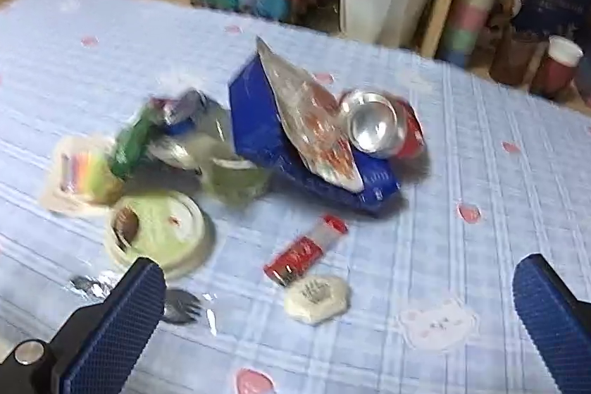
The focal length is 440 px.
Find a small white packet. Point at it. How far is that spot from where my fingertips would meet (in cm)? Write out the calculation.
Where the fingertips would meet: pixel (344, 261), depth ~ 12.9 cm
Small white packet: pixel (316, 299), depth ~ 30.3 cm
Ahead = object depth - fingertip depth = 30.3 - 12.9 = 17.4 cm
Right of the fingertips ~ -1.9 cm
Down from the fingertips ~ 7.9 cm
Straight-line distance = sqrt(ahead**2 + right**2 + down**2) = sqrt(17.4**2 + (-1.9)**2 + 7.9**2) = 19.2 cm
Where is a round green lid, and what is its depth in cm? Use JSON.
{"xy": [161, 225], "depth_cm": 31.8}
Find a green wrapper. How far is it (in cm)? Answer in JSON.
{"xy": [133, 141], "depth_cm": 31.3}
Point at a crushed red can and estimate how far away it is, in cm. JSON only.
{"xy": [383, 127], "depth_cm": 38.6}
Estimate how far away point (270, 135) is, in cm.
30.8
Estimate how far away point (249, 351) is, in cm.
27.2
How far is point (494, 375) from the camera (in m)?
0.29
